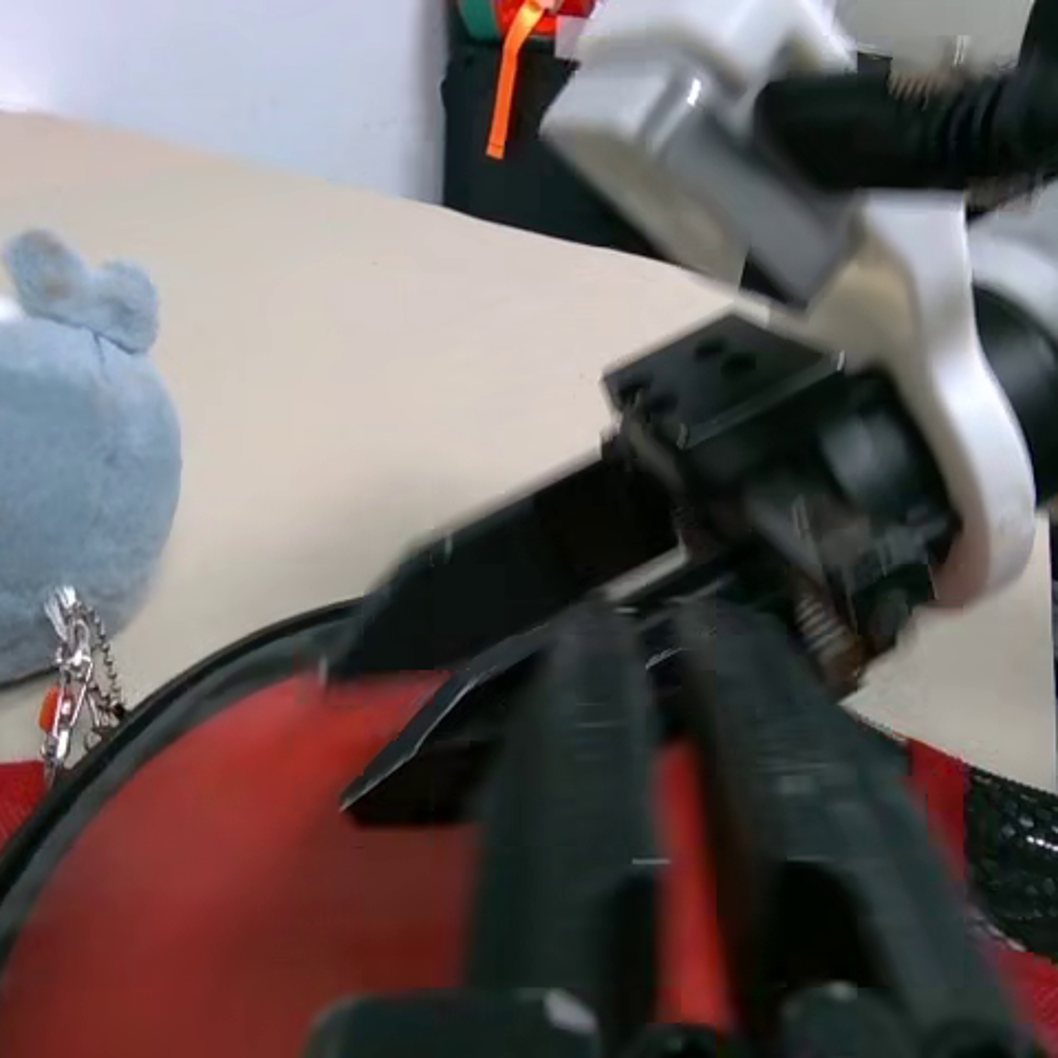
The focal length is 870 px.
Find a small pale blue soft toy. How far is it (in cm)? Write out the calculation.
Location: (25, 428)
Edges: (25, 234), (25, 675)
Apparent size = 675 - 234 = 441 px
True size ≈ 10.0 cm
Depth = focal length · true size / apparent size = 870 · 10.0 / 441 = 19.7 cm
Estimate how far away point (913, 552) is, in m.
0.113
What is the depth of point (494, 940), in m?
0.061
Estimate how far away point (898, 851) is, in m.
0.066
